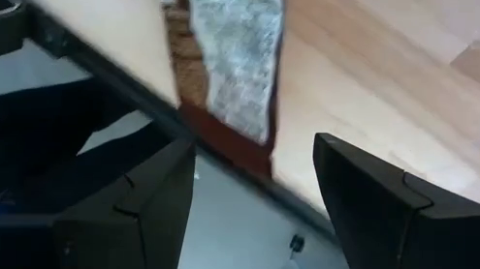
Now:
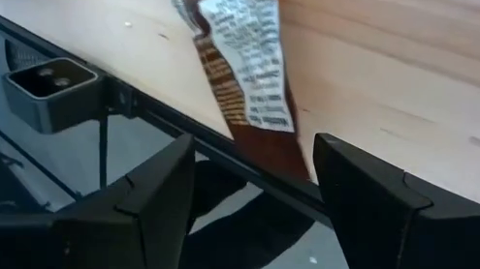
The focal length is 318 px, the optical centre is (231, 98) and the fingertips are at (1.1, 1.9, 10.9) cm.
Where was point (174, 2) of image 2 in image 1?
out of view
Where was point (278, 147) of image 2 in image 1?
[242, 143]
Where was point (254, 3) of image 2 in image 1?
[253, 1]
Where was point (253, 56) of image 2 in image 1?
[236, 54]
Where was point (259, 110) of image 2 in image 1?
[228, 106]
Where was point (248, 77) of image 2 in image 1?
[224, 72]
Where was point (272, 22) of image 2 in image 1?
[270, 32]
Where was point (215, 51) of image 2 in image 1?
[190, 31]
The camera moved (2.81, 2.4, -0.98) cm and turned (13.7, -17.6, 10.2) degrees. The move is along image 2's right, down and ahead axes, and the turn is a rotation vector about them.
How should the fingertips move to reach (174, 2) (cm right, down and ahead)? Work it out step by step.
Match in image 1: out of view, so can't triangulate
Depth by eye: about 14.5 cm
Right of the camera = (x - centre x) * depth / focal length = (174 - 231) * 14.5 / 318 = -2.6 cm
Down from the camera = (y - centre y) * depth / focal length = (2 - 98) * 14.5 / 318 = -4.4 cm
Offset = (right, down, depth) - fingertips = (-2.6, -4.4, 14.5) - (1.1, 1.9, 10.9) = (-3.7, -6.3, 3.6) cm
If I closed now, would that point be between the fingertips? no
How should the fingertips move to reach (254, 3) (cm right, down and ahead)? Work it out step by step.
Match in image 1: (253, 1)
Lens distortion: small
Corrected for the turn = (253, 1) rotated by (-13.7, 17.6, -10.2) degrees = (341, 65)
Shift in x = 341 - 254 = 87 px
Pixels from centre = 341 - 231 = 110 px
Depth = (focal length * move right - pixels from centre * move ahead) / shift = (318 * 2.81 - 110 * (-0.98)) / 87 = (893.58 - (-107.8)) / 87 = 1001.38 / 87 = 11.5 cm
Right of the camera = (x - centre x) * depth / focal length = (254 - 231) * 11.5 / 318 = 0.8 cm
Down from the camera = (y - centre y) * depth / focal length = (3 - 98) * 11.5 / 318 = -3.4 cm
Offset = (right, down, depth) - fingertips = (0.8, -3.4, 11.5) - (1.1, 1.9, 10.9) = (-0.3, -5.3, 0.6) cm
If I closed now, would that point be between the fingertips? no
